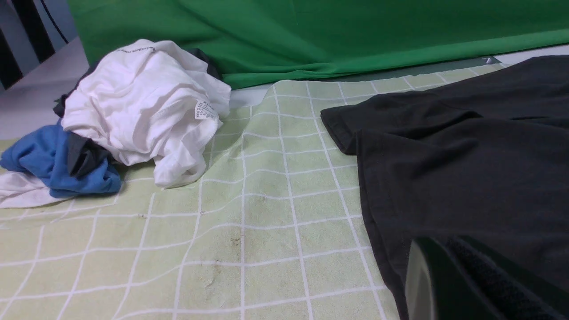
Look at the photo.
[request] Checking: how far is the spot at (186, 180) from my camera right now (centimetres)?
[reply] Roughly 42.1 centimetres.
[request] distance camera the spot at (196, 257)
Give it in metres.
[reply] Roughly 0.326 metres.
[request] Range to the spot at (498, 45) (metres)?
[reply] Roughly 0.606 metres.
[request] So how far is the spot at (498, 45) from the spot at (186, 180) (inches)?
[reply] Roughly 19.7 inches.
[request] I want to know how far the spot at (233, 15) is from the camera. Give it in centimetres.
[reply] Roughly 59.2 centimetres.
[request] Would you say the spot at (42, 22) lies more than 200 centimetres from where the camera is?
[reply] Nope.
